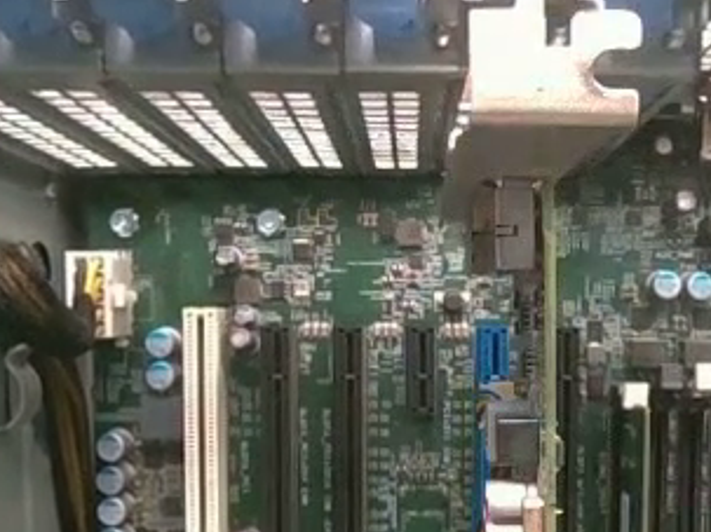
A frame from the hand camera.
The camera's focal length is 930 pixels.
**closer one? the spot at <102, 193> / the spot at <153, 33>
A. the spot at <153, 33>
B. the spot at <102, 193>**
A. the spot at <153, 33>

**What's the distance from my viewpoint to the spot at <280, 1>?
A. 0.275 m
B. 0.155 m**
B. 0.155 m

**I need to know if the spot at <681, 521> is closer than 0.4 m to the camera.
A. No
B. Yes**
B. Yes

